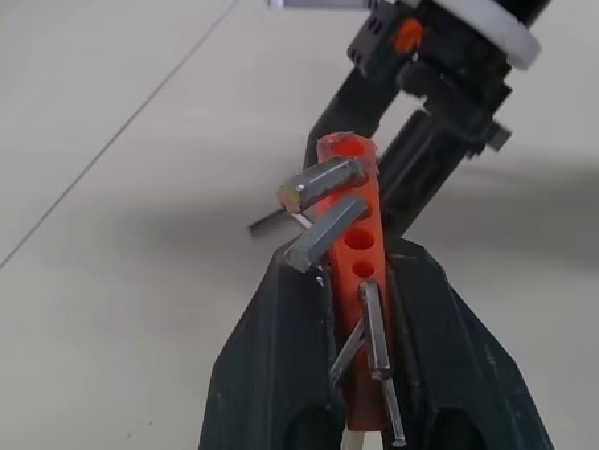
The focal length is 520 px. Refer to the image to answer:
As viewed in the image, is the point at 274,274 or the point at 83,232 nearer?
the point at 274,274

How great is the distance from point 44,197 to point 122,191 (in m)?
0.043

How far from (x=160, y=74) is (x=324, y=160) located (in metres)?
0.320

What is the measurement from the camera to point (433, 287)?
0.247 ft

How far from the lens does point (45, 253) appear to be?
25.3 cm

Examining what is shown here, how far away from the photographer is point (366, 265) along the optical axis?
0.263 feet

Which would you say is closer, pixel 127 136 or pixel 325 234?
pixel 325 234

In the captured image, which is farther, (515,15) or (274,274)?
(515,15)

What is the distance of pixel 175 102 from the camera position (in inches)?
13.60

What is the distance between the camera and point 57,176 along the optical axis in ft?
0.966

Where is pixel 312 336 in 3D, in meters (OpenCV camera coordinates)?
(0.002, 0.014, 0.065)

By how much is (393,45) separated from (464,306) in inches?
5.24

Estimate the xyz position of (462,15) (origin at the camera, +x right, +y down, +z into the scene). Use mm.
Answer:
(52, -68, 167)

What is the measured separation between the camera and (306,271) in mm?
73

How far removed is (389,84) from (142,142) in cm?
17.4

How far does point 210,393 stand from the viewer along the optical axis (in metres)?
0.064

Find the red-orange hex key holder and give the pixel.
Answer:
(351, 245)

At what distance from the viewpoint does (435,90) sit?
176 millimetres
